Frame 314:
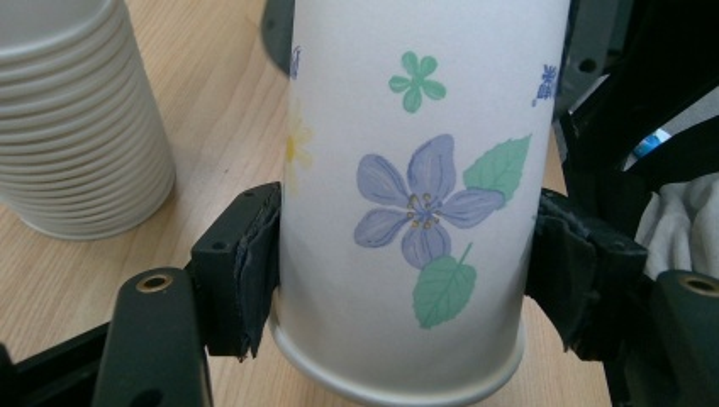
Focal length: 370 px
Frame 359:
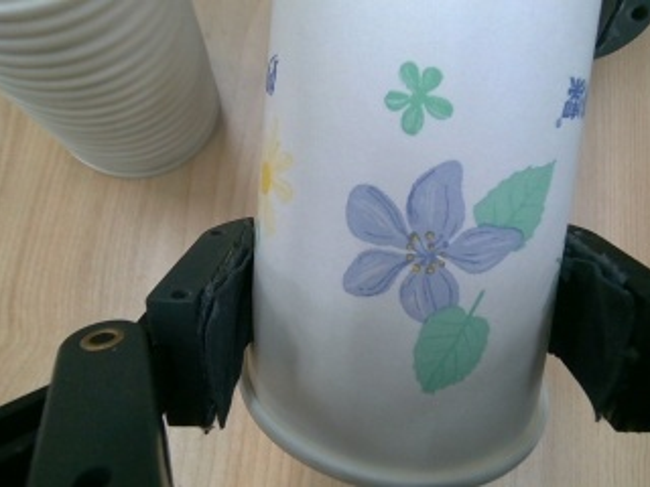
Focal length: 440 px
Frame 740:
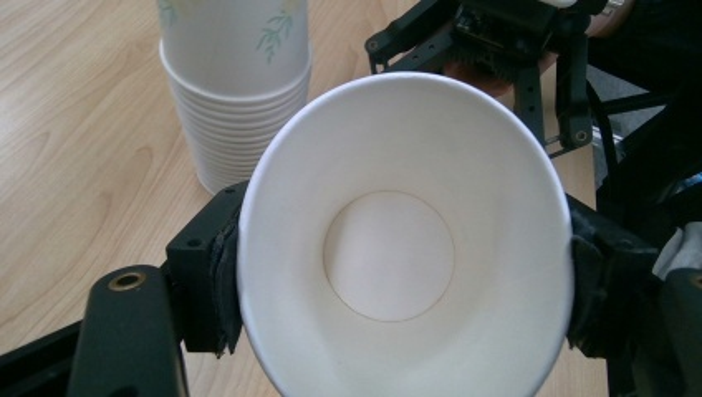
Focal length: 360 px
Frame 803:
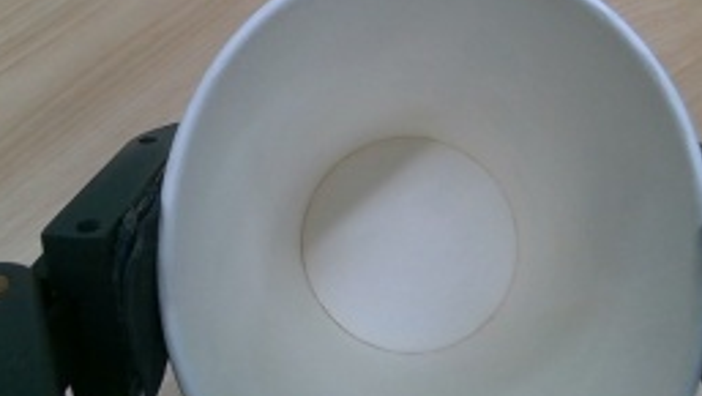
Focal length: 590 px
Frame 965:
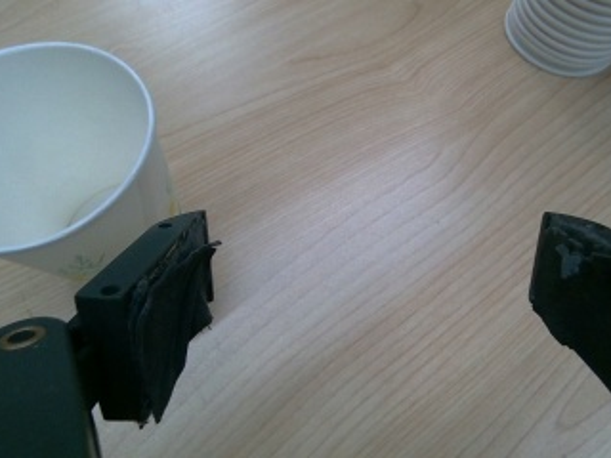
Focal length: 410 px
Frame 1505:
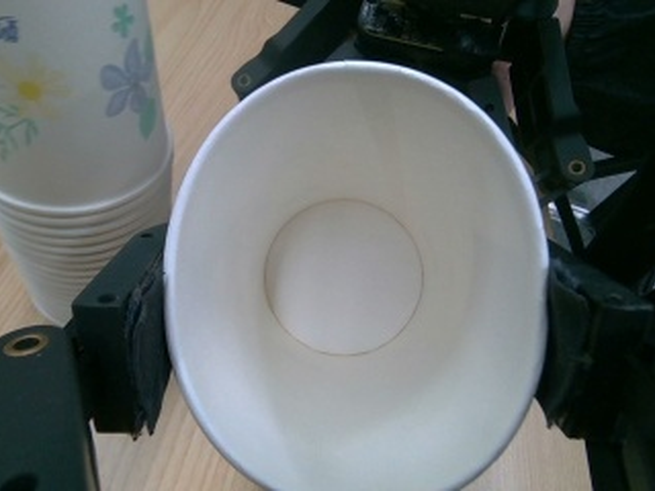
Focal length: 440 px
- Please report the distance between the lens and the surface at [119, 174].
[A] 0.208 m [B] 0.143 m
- B
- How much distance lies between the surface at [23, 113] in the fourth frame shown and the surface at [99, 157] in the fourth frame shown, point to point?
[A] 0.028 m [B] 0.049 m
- A
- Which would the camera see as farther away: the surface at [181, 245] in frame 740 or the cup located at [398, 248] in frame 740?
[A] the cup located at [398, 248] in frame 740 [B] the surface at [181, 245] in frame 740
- A
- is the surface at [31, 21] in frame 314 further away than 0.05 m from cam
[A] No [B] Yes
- B
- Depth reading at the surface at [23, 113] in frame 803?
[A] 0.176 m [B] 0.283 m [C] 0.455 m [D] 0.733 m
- A
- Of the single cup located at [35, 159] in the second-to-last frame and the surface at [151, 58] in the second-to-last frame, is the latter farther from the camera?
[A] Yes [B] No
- A
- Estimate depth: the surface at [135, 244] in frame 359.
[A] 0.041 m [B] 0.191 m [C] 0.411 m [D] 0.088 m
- B
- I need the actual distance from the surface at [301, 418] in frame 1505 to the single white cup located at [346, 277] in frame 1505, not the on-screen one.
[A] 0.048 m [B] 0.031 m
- A
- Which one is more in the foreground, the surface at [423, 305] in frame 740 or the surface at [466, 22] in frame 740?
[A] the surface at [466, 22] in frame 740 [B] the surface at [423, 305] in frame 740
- B
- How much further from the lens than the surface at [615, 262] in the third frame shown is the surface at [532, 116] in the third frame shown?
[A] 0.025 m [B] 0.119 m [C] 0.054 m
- B
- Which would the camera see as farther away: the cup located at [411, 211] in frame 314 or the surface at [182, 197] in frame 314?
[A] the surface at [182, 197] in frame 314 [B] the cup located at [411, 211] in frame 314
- A
